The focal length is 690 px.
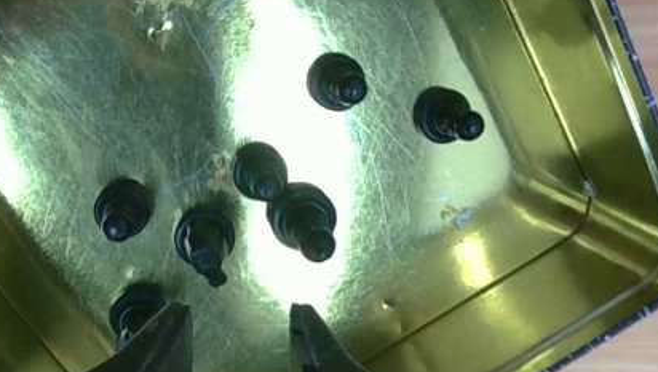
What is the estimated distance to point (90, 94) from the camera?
0.186 m

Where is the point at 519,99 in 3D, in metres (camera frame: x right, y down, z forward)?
(0.056, -0.025, 0.213)

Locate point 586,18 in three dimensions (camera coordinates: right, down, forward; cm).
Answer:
(6.0, -3.9, 17.0)

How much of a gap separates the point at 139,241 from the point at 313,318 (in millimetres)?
86

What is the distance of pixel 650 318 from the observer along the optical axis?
0.813 feet

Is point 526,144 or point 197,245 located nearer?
point 197,245

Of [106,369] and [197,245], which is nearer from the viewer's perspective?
[106,369]

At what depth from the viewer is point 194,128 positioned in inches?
7.65

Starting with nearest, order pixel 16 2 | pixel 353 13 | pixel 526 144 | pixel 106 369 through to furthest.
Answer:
pixel 106 369 < pixel 16 2 < pixel 353 13 < pixel 526 144

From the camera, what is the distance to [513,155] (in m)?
0.218

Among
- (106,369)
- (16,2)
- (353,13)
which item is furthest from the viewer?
(353,13)

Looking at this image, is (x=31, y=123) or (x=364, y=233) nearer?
(x=31, y=123)

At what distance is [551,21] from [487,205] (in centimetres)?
5.8

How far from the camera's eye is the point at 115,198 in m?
0.188

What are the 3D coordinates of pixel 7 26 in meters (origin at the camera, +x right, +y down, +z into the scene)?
(-0.085, -0.042, 0.177)

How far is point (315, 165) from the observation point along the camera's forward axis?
0.670 feet

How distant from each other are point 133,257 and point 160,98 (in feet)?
0.158

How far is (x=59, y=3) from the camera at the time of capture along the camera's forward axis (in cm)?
17.9

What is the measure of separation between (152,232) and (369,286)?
0.229ft

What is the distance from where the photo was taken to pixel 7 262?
191mm

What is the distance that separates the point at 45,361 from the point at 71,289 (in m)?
0.022

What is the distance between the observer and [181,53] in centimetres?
18.9

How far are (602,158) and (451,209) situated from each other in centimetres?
4.6
